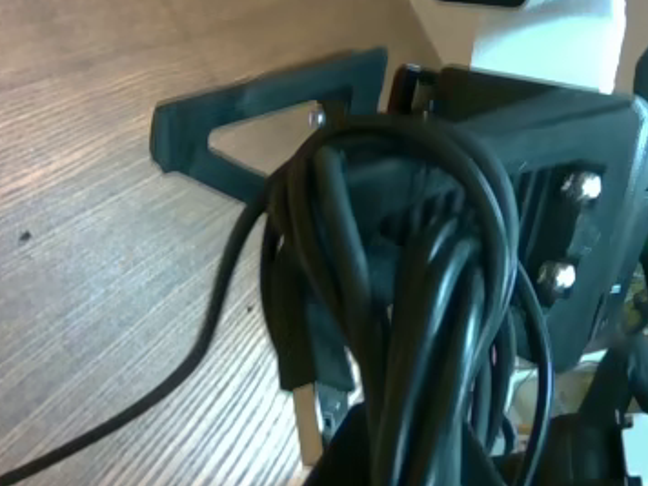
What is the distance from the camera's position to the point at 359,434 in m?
0.08

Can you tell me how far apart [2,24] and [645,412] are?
46.7 centimetres

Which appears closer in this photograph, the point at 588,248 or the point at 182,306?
the point at 588,248

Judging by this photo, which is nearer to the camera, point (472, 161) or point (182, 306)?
point (472, 161)

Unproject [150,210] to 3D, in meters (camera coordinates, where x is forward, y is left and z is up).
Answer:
(0.368, 0.101, 0.020)

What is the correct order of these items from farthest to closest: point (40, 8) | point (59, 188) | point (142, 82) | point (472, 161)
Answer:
point (142, 82), point (40, 8), point (59, 188), point (472, 161)

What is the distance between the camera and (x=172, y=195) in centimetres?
38.3

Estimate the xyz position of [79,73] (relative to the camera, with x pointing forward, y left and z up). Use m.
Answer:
(0.359, 0.139, 0.098)

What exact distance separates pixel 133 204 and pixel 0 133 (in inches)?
2.94

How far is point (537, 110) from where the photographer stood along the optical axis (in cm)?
12.5

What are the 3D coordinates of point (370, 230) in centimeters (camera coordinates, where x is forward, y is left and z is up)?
(10.8, -0.9, 0.2)

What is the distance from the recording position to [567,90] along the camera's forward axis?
134mm

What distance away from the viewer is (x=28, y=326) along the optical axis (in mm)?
294

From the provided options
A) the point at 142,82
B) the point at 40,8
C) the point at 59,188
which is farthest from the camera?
the point at 142,82

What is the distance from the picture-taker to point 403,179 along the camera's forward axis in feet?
0.35

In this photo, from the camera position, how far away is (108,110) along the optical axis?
1.203ft

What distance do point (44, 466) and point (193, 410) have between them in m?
0.08

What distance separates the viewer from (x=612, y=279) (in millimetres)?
138

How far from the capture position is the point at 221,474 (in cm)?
34.7

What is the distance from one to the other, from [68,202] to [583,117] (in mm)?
280

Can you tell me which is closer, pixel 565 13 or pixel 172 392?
pixel 565 13

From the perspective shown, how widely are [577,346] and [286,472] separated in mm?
283

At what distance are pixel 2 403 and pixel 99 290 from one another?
0.07 meters
